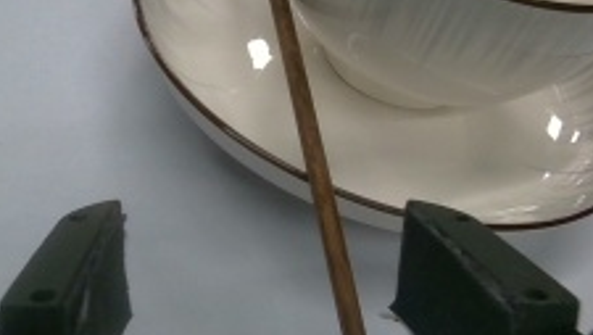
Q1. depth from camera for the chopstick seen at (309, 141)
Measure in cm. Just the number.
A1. 15.0

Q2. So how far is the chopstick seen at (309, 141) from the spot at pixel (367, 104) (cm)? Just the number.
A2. 7.0

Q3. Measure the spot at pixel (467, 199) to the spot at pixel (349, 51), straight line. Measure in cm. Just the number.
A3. 6.3

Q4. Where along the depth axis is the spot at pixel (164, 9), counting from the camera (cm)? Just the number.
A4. 20.2

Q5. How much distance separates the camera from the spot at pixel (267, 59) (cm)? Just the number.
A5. 21.9

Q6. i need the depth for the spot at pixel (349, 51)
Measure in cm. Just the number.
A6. 18.6

